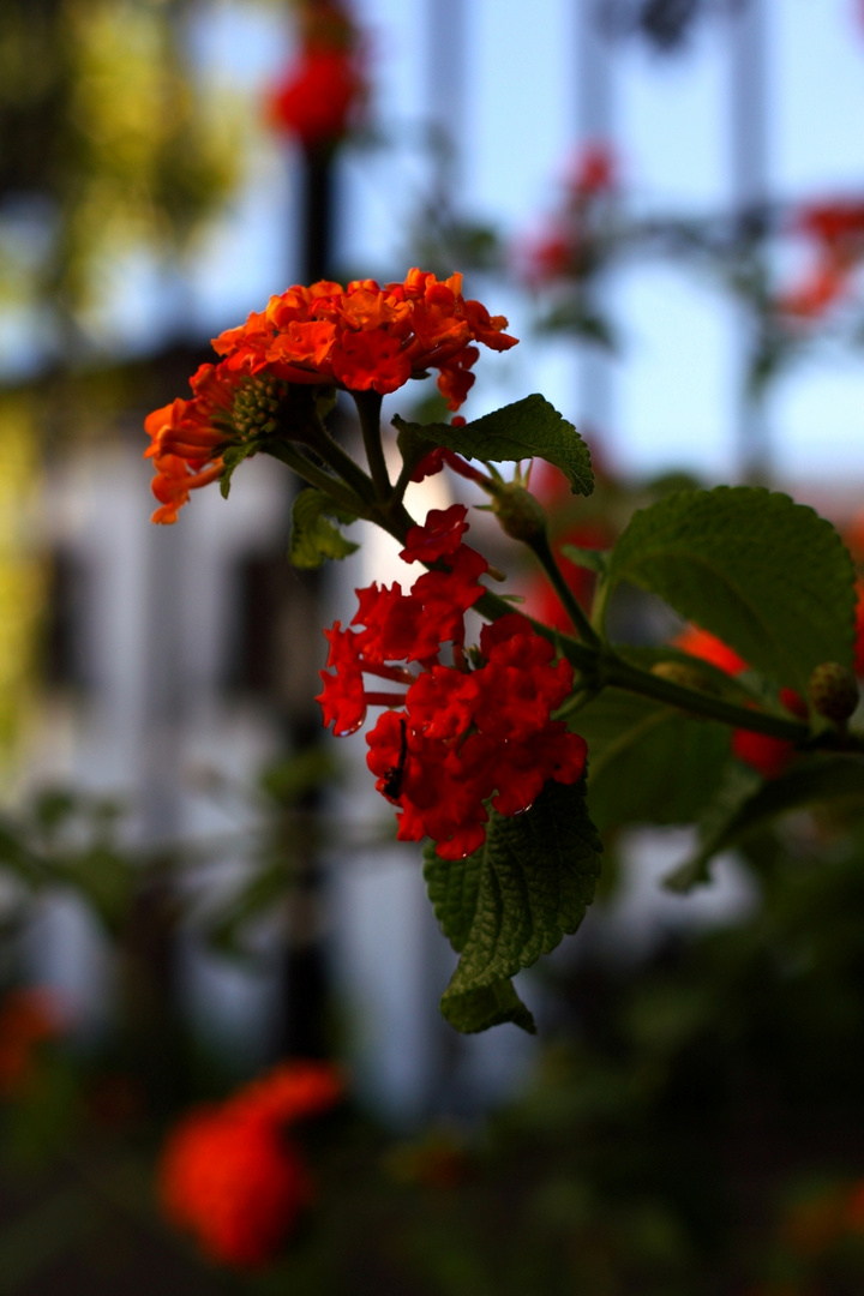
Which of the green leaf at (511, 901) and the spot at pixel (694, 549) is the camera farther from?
Farther: the spot at pixel (694, 549)
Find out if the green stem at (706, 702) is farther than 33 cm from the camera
No
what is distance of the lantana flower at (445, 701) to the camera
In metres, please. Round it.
Maybe 0.17 m.
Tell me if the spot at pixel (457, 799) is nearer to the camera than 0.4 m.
Yes
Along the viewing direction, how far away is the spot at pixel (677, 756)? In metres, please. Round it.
Looks like 0.23 m.
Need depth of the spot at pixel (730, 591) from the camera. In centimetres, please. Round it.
21 cm.
